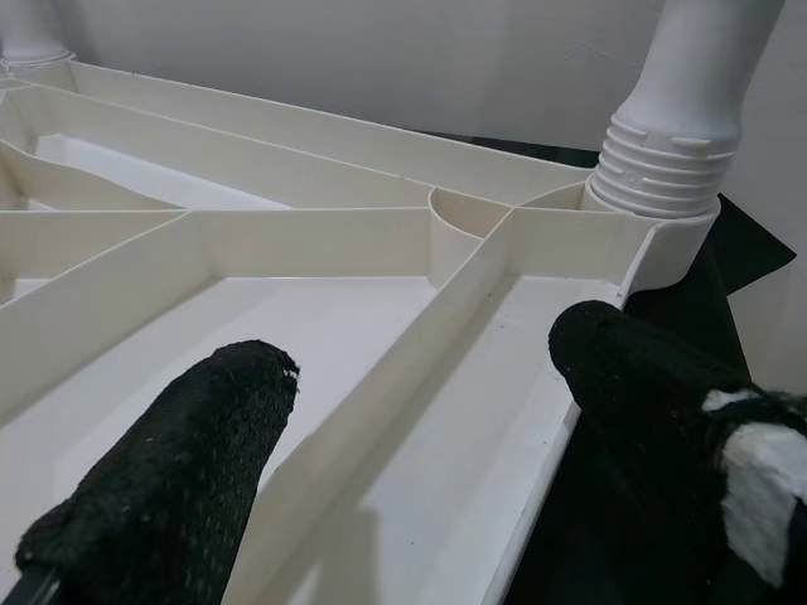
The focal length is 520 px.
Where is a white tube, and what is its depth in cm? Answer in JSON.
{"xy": [673, 135], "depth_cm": 20.8}
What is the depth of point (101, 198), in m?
0.244
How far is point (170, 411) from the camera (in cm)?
6.9
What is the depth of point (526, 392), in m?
0.176
